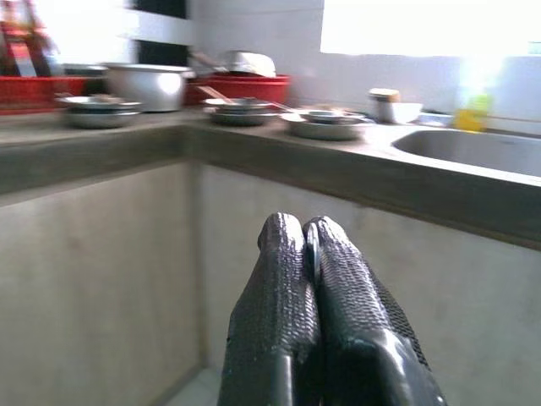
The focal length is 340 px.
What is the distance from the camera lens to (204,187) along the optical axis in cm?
85.6

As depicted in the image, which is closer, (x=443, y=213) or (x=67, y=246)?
(x=443, y=213)

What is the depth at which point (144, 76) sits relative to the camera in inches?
35.40

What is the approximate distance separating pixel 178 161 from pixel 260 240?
2.458 ft

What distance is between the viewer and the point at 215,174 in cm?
82.2

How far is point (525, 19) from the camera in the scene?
88.9cm

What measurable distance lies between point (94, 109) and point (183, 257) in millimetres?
406

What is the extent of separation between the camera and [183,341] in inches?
37.78

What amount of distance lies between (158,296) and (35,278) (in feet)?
0.981

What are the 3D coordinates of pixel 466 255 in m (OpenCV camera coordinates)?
(0.310, 0.092, 0.542)

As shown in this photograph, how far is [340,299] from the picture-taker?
2.50 inches

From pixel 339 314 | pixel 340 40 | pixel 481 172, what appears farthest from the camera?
pixel 340 40

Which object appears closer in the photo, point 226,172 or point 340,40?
point 226,172

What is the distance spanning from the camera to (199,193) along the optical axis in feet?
2.841

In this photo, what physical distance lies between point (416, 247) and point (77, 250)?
0.612m

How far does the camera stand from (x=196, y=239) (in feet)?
2.972

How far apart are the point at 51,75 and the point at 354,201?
81.7cm

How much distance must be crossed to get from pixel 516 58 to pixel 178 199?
0.912 meters

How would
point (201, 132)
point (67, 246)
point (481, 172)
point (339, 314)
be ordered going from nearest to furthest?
point (339, 314) → point (481, 172) → point (67, 246) → point (201, 132)

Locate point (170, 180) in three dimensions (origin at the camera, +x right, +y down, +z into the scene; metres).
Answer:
(-0.232, -0.040, 0.797)

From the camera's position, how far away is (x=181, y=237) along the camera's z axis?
0.861 meters

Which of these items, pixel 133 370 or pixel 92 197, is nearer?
pixel 92 197

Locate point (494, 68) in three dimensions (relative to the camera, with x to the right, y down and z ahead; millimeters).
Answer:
(584, -339, 893)
